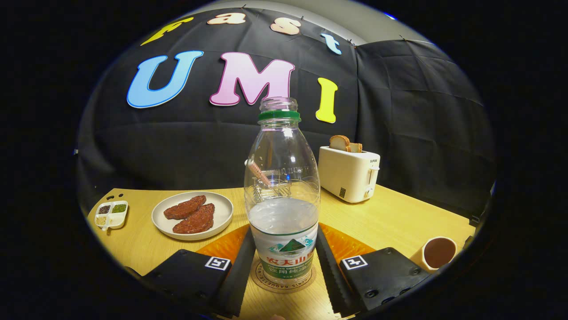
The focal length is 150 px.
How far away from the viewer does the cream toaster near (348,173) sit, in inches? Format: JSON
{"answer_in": 15.2}
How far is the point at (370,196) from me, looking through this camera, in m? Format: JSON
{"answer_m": 0.403}
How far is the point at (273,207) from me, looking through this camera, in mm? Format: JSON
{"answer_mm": 93}
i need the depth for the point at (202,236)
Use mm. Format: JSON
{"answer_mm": 195}
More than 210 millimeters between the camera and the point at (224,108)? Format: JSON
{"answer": true}
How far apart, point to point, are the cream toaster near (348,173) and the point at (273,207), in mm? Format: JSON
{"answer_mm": 343}
